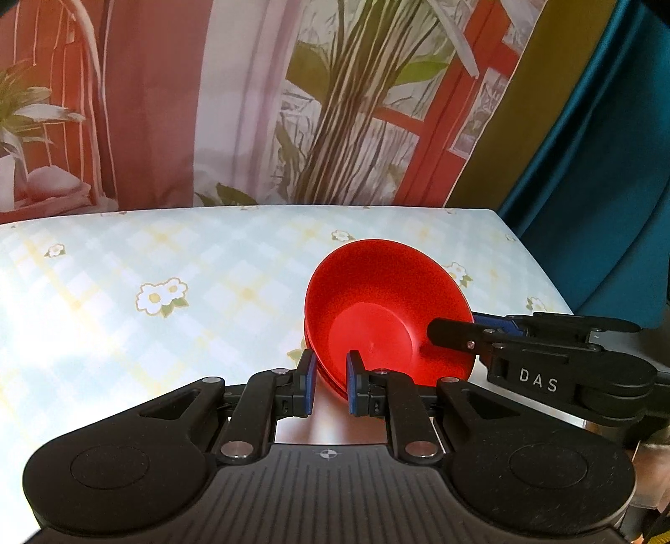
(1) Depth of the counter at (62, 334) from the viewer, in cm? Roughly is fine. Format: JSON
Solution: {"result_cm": 18}
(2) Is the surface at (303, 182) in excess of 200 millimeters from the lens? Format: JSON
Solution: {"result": true}
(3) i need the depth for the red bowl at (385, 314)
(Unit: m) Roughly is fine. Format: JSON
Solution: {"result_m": 0.23}
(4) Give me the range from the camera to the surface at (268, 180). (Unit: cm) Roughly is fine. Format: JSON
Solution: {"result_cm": 39}
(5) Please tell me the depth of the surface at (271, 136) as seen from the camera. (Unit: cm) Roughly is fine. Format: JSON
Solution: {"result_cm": 34}
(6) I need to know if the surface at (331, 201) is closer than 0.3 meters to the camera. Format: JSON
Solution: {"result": false}
